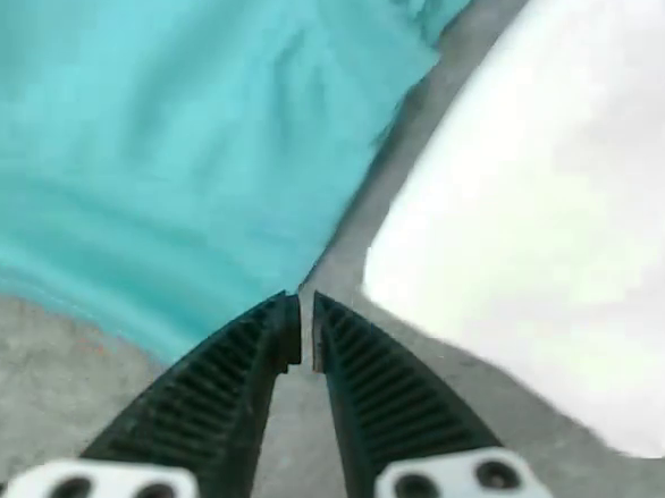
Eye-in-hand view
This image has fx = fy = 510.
Could you figure out which of the point at [95, 356] and the point at [90, 19] is farther away? Tell me briefly.
Answer: The more distant is the point at [95, 356].
Tell me by how much the point at [100, 331] is farther from the camera than the point at [626, 140]. Tell me briefly.
Answer: Looks like 4cm.
The point at [309, 161] is how far from the camera? Tell me briefly.
Answer: 18cm or so.
What's the camera depth reading for the point at [377, 177]? Tell me briefly.
Answer: About 18cm from the camera.
What depth would a depth sensor at the camera report for the point at [62, 111]? Tell me briefly.
Answer: Looks like 17cm.
